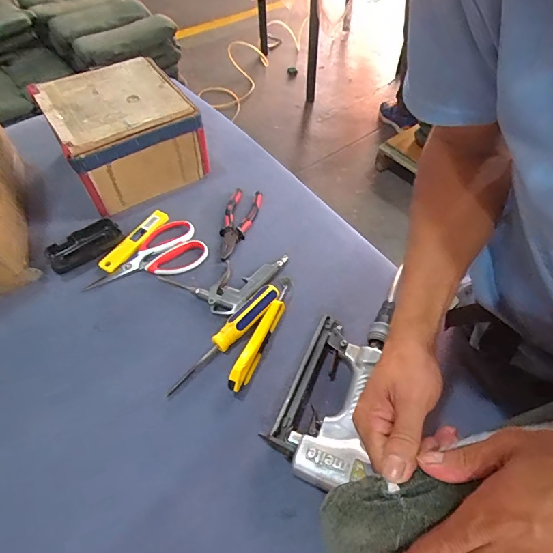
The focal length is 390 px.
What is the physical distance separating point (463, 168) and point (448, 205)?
41 mm

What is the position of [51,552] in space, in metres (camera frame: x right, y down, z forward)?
(-0.242, 0.297, 0.419)

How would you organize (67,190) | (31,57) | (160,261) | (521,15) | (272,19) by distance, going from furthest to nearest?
(272,19) → (31,57) → (67,190) → (160,261) → (521,15)

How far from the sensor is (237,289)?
56.2 centimetres

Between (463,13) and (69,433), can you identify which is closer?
(463,13)

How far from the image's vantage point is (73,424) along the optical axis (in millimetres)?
474

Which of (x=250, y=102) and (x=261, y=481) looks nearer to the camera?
(x=261, y=481)

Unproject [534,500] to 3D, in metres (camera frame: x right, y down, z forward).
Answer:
(0.147, 0.127, 0.221)

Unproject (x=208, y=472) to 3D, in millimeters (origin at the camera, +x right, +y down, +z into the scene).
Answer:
(-77, 223, 443)

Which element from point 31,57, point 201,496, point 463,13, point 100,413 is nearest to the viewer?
point 463,13

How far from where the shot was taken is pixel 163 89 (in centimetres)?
66.1

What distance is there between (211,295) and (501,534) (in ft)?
1.354

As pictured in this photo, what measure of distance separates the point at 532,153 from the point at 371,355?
11.85 inches

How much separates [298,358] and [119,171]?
40.6cm

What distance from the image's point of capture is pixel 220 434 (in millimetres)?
461

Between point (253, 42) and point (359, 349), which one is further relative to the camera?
point (253, 42)

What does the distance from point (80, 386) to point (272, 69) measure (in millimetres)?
2300

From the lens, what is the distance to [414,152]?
166.6 cm

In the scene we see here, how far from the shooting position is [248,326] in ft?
1.704

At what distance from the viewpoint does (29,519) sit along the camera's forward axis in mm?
433

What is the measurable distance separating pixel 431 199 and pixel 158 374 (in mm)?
393

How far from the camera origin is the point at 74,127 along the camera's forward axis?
0.606m

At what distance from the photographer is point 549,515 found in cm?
21.7
